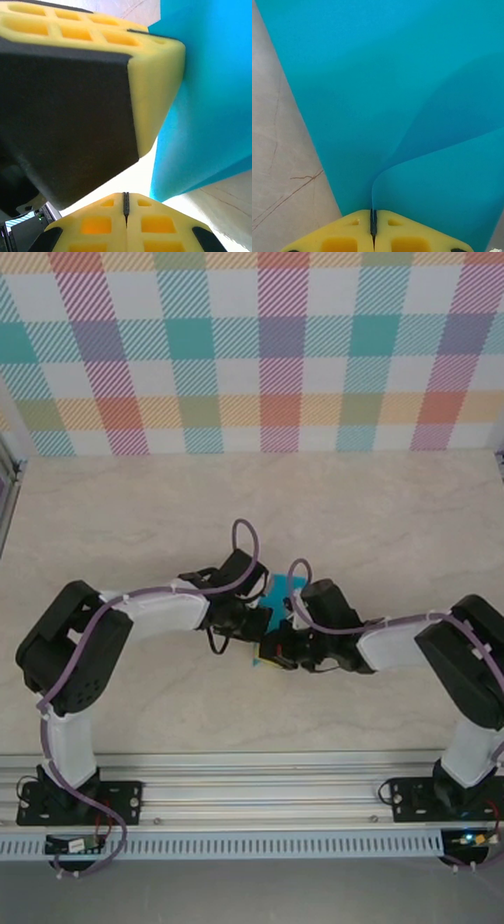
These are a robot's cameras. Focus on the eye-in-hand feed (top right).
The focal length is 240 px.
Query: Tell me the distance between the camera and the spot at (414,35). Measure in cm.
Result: 9.6 cm
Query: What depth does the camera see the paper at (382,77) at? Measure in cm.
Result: 9.2 cm
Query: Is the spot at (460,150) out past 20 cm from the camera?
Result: no
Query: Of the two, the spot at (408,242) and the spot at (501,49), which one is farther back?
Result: the spot at (501,49)
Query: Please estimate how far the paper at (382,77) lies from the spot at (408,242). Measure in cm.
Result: 5.8 cm
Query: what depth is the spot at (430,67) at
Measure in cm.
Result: 9.8 cm
